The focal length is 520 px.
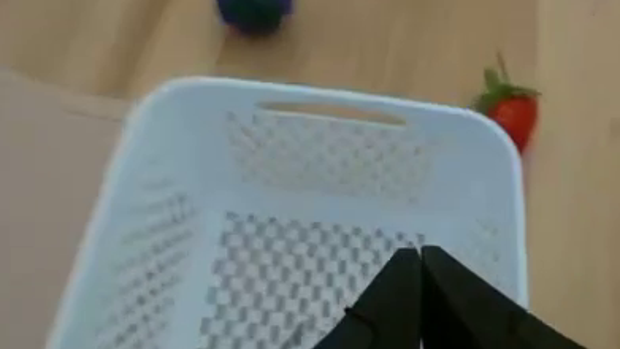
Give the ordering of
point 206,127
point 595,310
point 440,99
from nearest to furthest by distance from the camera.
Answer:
point 206,127, point 595,310, point 440,99

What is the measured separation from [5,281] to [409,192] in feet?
0.65

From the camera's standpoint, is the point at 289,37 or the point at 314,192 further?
the point at 289,37

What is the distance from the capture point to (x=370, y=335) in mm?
66

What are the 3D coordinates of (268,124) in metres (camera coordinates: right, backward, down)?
(-0.016, -0.217, -0.021)

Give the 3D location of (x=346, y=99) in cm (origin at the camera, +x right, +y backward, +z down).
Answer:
(1.5, -20.8, -3.0)

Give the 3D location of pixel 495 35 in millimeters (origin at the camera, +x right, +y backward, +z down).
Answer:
(121, -322, -90)

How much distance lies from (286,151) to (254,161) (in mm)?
19

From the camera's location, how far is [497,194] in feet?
0.68

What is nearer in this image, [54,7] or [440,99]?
[440,99]

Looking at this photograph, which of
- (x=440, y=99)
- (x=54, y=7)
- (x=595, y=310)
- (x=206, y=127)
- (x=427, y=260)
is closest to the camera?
(x=427, y=260)

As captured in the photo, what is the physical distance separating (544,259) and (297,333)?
0.13 m

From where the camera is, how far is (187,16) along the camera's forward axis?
0.33 m

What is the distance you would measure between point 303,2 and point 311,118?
15.6 centimetres

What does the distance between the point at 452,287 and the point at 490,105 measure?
0.23 metres

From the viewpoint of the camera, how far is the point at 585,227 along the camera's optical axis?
0.27 m

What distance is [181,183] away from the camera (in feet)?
0.76

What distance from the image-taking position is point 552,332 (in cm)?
6.4

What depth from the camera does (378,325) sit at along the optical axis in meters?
0.07

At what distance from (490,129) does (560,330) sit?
12.0cm

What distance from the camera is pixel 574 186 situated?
276 millimetres

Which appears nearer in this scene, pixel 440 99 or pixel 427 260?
pixel 427 260

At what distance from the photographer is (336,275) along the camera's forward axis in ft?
0.84
